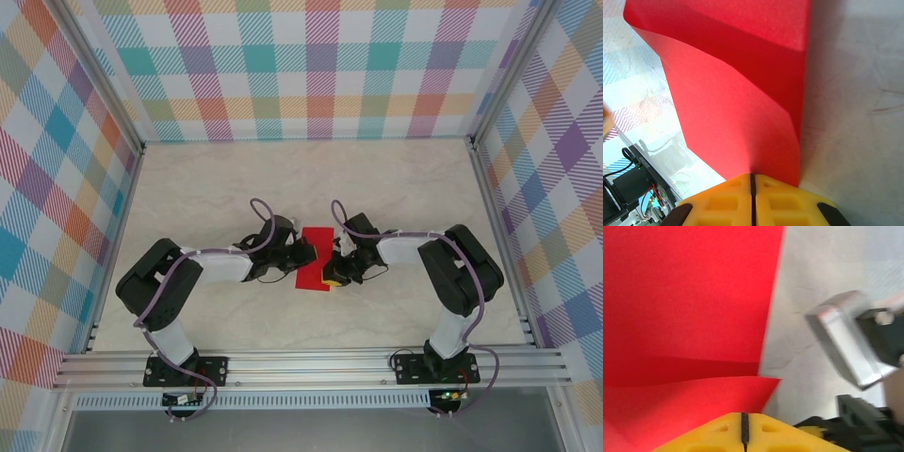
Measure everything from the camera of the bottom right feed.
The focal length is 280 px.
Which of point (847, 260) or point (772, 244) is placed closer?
point (772, 244)

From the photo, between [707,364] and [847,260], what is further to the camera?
[847,260]

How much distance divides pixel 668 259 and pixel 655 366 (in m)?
0.04

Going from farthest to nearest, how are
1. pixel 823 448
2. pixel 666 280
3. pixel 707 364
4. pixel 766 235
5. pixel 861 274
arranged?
pixel 861 274 > pixel 766 235 > pixel 707 364 > pixel 666 280 > pixel 823 448

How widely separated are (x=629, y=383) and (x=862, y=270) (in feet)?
0.73

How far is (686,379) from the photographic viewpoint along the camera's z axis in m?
0.12

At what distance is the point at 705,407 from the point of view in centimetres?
13.2

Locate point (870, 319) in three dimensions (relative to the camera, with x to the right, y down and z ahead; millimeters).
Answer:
(47, -8, 115)

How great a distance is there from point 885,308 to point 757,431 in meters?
0.07

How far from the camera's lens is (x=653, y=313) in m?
0.11

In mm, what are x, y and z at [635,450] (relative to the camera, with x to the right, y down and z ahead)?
(-46, 44, 110)

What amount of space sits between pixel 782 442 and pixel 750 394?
0.263 ft

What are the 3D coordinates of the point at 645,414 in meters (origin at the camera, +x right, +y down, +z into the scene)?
(-0.043, 0.030, 0.111)

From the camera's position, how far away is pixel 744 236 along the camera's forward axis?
140 millimetres

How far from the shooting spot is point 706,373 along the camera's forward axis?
0.430 feet

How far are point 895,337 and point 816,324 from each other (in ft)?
0.12

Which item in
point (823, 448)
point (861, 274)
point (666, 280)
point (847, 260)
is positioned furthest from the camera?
point (861, 274)

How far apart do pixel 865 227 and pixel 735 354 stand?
7.37 inches

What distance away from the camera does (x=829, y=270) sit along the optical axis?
0.687 feet

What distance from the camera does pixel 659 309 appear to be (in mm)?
110

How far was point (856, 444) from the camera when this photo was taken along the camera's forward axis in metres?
0.12

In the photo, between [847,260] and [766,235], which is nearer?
[766,235]

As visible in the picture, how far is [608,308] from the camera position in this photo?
96 mm
